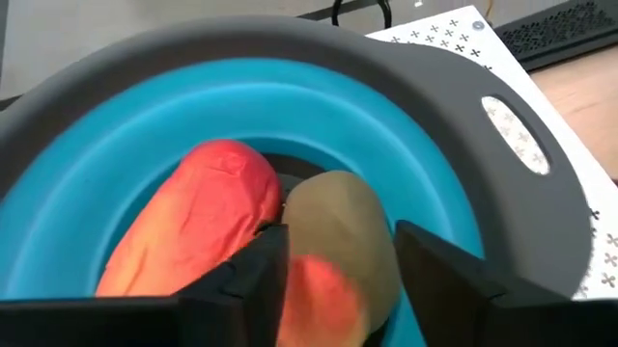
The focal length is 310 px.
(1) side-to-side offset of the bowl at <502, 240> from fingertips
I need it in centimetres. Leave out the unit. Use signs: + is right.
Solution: 5.0
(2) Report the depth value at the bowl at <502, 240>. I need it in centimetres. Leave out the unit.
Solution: 9.8
